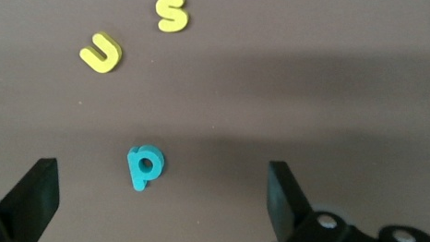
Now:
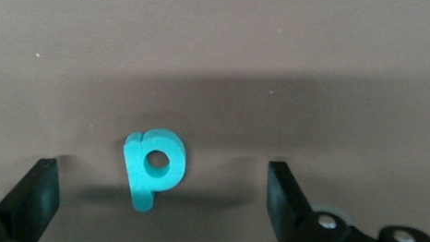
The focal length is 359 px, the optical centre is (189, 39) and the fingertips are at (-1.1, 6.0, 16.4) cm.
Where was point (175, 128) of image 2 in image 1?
[157, 145]
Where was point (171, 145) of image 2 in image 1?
[153, 155]
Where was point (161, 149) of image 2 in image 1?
[148, 157]
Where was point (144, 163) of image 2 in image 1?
[139, 165]
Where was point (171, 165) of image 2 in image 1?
[154, 166]
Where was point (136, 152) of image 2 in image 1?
[133, 159]
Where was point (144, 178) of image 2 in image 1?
[139, 173]
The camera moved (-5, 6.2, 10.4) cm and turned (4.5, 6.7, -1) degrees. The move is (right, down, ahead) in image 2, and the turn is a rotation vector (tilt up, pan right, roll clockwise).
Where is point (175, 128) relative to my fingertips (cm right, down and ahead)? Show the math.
Match in image 1: (157, 145)
Lens distortion: small
Without the rotation = (157, 145) rotated by (-4.5, -6.7, 1) degrees = (110, 178)
Parallax in x = 110 - 175 = -65 px
Pixels from centre = 110 - 189 = -79 px
Depth = (focal length · move right - pixels from centre · move ahead) / parallax = (359 · (-5) - (-79) · 10.4) / (-65) = (-1795 - (-821.6)) / (-65) = -973.4 / (-65) = 15.0 cm
Right of the camera = (x - centre x) · depth / focal length = (175 - 189) · 15.0 / 359 = -0.6 cm
Down from the camera = (y - centre y) · depth / focal length = (128 - 39) · 15.0 / 359 = 3.7 cm
Offset = (right, down, depth) - fingertips = (-0.6, 3.7, 15.0) - (-1.1, 6.0, 16.4) = (0.5, -2.3, -1.4) cm
Would closing now pinch that exact spot? no
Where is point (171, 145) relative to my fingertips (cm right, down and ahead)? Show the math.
Match in image 1: (153, 155)
Lens distortion: small
Without the rotation = (153, 155) rotated by (-4.5, -6.7, 1) degrees = (106, 189)
Parallax in x = 106 - 171 = -65 px
Pixels from centre = 106 - 189 = -83 px
Depth = (focal length · move right - pixels from centre · move ahead) / parallax = (359 · (-5) - (-83) · 10.4) / (-65) = (-1795 - (-863.2)) / (-65) = -931.8 / (-65) = 14.3 cm
Right of the camera = (x - centre x) · depth / focal length = (171 - 189) · 14.3 / 359 = -0.7 cm
Down from the camera = (y - centre y) · depth / focal length = (145 - 39) · 14.3 / 359 = 4.2 cm
Offset = (right, down, depth) - fingertips = (-0.7, 4.2, 14.3) - (-1.1, 6.0, 16.4) = (0.4, -1.8, -2.1) cm
Would closing now pinch that exact spot? no
